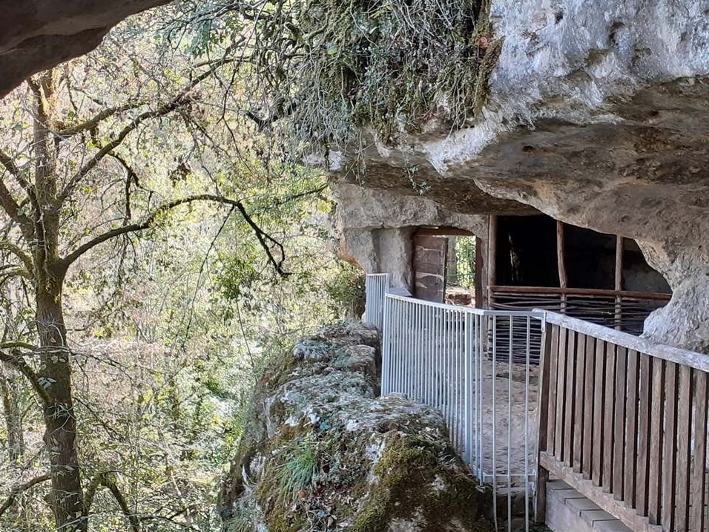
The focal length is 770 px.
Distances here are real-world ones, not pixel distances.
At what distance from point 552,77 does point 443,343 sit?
3.16m

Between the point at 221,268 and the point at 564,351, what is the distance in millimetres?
10734

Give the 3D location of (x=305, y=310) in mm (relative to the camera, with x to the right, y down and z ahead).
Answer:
(-1024, 944, 16692)

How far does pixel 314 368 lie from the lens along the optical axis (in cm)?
889

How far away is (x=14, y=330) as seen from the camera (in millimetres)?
7452

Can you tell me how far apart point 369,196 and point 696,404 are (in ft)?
24.6

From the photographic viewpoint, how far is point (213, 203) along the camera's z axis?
11.5 metres

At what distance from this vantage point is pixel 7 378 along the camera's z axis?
25.8 ft

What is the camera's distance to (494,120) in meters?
4.19

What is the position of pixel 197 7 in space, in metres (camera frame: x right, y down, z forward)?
(-1.31, -2.19, 6.60)

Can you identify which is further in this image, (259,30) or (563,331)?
(259,30)

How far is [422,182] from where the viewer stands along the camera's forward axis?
23.2ft

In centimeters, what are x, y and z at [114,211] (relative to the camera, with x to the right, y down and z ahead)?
(-276, -65, 927)

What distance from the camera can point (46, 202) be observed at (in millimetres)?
7774

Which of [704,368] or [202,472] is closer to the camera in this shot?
[704,368]

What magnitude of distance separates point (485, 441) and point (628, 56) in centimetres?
410

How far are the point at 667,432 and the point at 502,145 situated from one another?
73.0 inches

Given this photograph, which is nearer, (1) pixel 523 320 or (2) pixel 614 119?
(2) pixel 614 119

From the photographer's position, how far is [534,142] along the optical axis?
431cm

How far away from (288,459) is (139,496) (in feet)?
15.8

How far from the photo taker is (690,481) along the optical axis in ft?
11.1

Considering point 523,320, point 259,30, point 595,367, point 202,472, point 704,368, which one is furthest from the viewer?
point 202,472

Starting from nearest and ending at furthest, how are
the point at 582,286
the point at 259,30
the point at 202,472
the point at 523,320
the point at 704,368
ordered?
the point at 704,368 < the point at 259,30 < the point at 523,320 < the point at 582,286 < the point at 202,472
